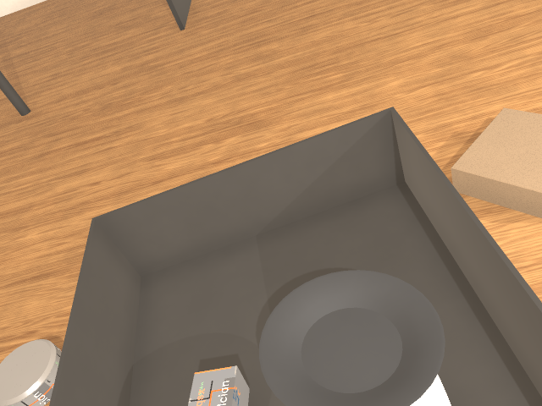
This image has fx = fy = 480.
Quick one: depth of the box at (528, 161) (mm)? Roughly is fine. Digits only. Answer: 545
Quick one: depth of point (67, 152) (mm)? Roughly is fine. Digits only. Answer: 1080
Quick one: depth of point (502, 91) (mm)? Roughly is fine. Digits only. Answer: 726
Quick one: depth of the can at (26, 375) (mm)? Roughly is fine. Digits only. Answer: 572
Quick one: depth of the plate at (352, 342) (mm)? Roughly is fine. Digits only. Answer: 401
